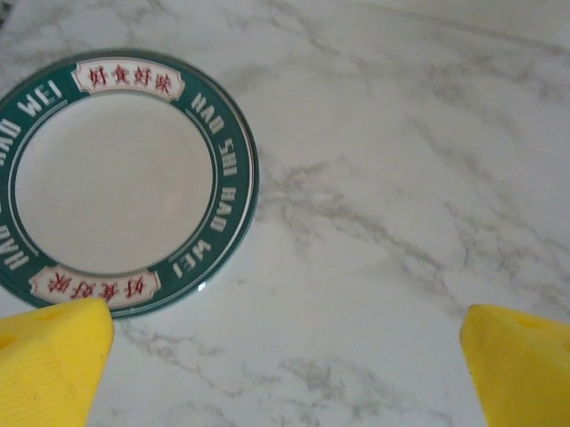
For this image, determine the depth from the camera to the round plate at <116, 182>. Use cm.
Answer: Approx. 24.8 centimeters.
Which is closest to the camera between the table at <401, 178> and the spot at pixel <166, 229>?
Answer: The spot at pixel <166, 229>.
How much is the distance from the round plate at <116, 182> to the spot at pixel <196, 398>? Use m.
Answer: Approx. 0.162 meters.
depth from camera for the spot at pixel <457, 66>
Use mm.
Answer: Approx. 326 millimeters.
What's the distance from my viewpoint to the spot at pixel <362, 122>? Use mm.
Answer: Approx. 303 millimeters.
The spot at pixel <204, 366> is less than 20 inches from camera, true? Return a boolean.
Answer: True
